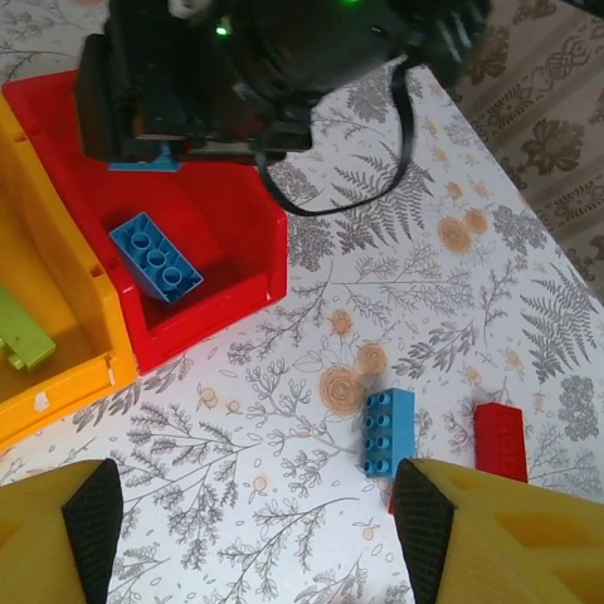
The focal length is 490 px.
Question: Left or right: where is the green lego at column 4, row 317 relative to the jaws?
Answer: Left

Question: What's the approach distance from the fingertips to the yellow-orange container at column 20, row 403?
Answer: 5.3 inches

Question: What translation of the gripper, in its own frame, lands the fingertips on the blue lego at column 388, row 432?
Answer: Right 3.8 inches, down 6.5 inches, forward 8.1 inches

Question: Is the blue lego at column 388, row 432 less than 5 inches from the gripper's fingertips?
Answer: No

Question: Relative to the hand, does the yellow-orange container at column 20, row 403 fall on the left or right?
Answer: Left

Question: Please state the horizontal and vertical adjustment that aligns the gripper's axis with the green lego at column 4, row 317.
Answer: Left 5.6 inches, down 2.2 inches

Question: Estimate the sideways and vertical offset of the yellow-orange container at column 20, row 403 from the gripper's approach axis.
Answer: Left 4.8 inches, down 3.4 inches

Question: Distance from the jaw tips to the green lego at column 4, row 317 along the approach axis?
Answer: 6.9 inches

